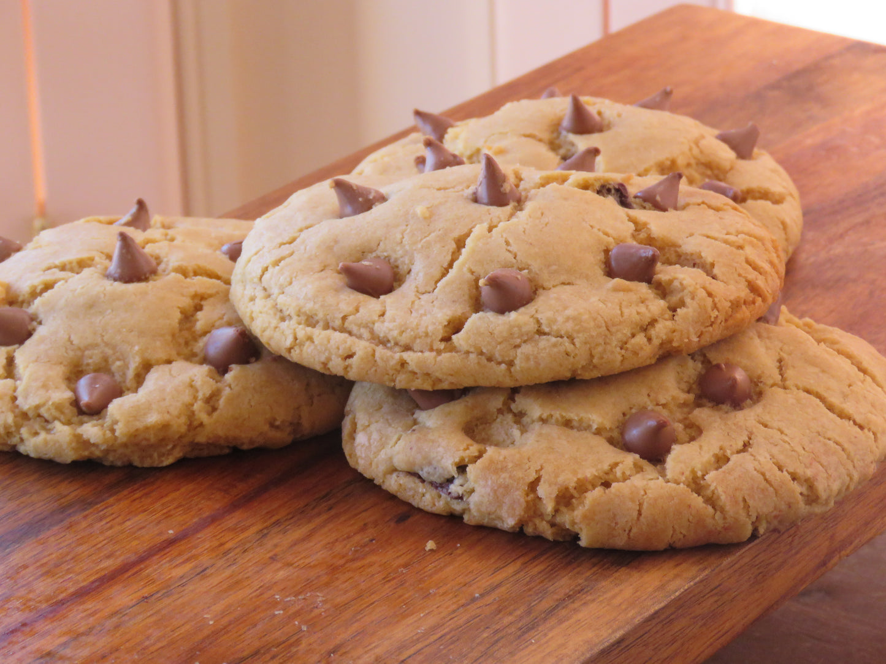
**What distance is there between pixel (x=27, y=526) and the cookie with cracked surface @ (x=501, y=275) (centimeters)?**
about 9.4 centimeters

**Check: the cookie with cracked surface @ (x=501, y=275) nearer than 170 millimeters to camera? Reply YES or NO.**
NO

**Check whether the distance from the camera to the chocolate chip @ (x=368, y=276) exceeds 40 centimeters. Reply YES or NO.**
NO

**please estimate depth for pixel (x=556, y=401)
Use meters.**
about 0.272 meters

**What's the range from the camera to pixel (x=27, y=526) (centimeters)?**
about 27.3 centimeters

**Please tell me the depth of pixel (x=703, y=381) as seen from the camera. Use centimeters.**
about 27.7 centimeters

